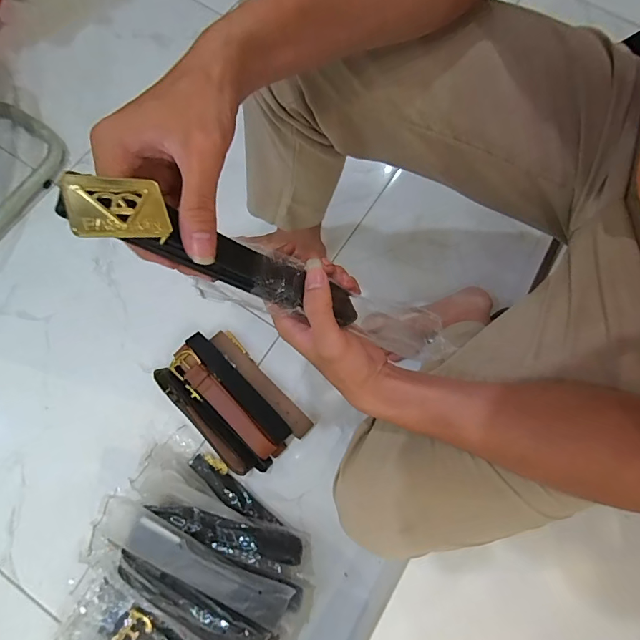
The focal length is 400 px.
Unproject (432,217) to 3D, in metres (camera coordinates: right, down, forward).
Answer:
(0.244, -0.221, 0.874)

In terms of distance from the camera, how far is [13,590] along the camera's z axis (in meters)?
0.668

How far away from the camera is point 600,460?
11.61 inches

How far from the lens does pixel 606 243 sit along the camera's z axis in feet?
1.281

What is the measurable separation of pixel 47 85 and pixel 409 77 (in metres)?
0.959

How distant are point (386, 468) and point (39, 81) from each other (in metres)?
1.133

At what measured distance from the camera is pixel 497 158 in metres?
0.413

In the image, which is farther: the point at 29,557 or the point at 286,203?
the point at 29,557

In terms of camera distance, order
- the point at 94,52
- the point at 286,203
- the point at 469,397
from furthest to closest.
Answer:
the point at 94,52 > the point at 286,203 > the point at 469,397

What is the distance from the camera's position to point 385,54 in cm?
34.6

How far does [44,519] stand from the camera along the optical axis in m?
0.706

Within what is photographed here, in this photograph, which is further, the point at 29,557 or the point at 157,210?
the point at 29,557

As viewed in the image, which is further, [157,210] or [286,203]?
[286,203]

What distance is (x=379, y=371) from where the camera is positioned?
355 mm

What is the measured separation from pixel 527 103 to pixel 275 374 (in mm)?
576

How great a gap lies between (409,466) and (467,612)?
180mm

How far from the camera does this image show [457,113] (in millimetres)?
384

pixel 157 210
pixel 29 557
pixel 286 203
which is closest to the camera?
pixel 157 210

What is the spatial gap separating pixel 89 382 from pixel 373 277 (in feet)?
1.948

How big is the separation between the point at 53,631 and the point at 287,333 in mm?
699

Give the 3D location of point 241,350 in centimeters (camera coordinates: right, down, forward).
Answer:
(-15.2, 5.9, 78.2)

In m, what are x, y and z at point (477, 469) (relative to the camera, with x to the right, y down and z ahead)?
(0.147, 0.139, 0.375)

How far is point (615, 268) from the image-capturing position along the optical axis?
38.1 cm
